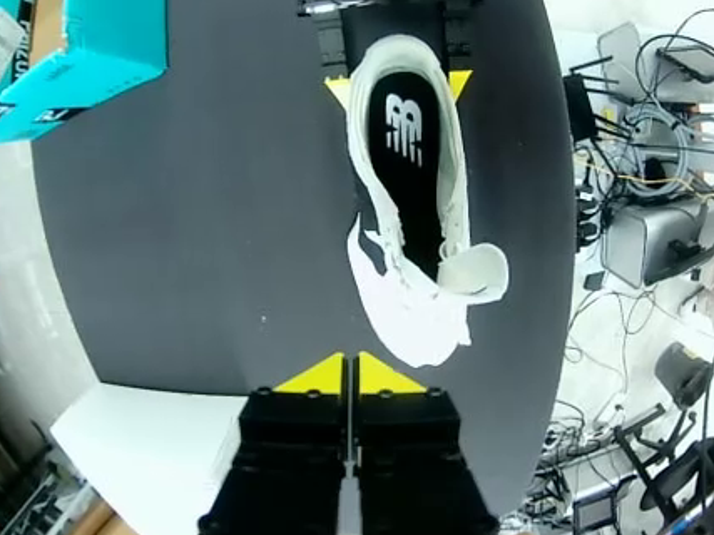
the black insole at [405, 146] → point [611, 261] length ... 987 millimeters
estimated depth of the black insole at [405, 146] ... 276 millimeters
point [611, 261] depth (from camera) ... 900 millimeters
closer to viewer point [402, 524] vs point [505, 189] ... Point [402, 524]
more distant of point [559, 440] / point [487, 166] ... Point [559, 440]
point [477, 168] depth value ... 313 millimeters
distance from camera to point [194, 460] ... 315 millimeters
